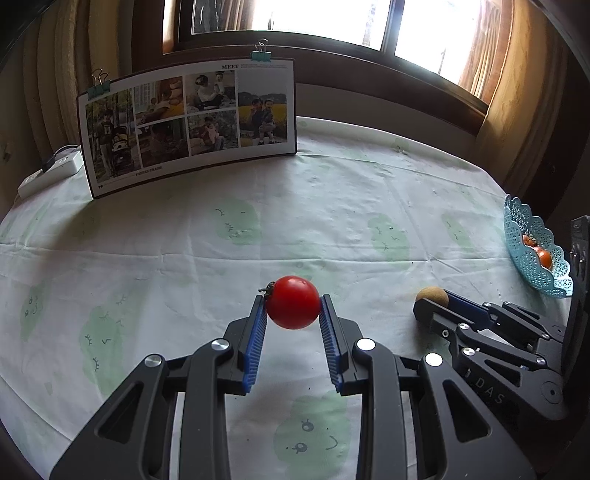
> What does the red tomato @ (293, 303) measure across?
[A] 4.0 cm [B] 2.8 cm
[B]
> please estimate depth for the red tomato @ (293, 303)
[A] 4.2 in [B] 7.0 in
[A]
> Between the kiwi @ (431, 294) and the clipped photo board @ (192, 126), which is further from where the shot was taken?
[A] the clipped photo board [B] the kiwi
[A]
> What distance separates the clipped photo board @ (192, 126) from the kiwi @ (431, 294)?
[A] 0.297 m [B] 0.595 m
[A]
